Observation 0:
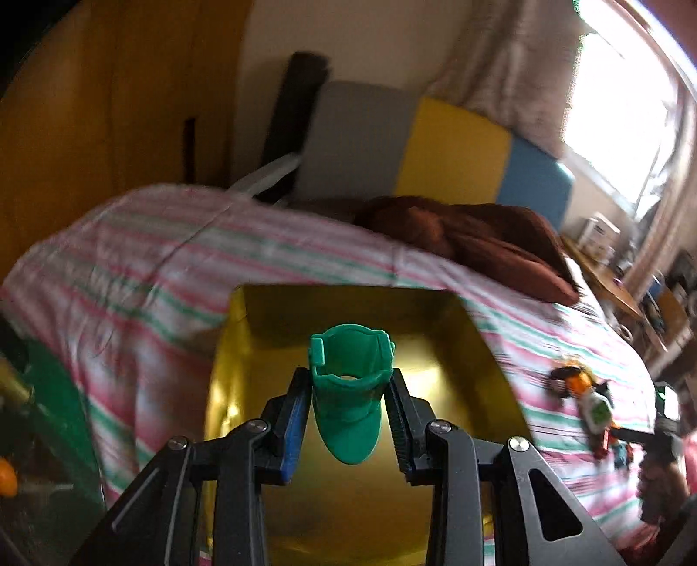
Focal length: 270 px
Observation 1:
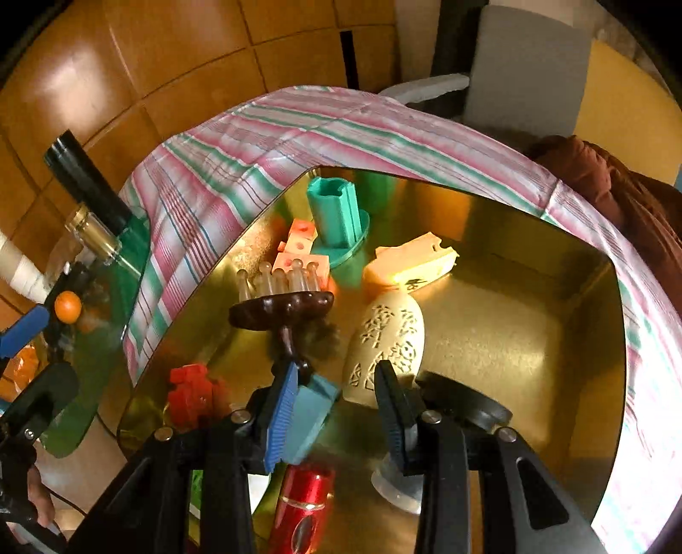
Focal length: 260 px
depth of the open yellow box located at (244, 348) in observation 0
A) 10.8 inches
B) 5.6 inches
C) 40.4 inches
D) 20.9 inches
A)
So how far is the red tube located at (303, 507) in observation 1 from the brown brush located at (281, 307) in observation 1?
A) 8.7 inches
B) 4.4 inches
B)
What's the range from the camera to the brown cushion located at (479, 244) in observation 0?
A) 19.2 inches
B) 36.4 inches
A)
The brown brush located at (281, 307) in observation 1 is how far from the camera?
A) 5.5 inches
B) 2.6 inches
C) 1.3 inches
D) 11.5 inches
A)
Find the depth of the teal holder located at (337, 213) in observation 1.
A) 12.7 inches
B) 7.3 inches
B)
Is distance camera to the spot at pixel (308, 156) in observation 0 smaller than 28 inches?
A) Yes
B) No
B)
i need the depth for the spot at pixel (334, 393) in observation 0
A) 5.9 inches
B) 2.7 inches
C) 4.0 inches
C)
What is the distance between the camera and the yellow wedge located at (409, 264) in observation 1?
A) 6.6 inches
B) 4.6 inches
A)
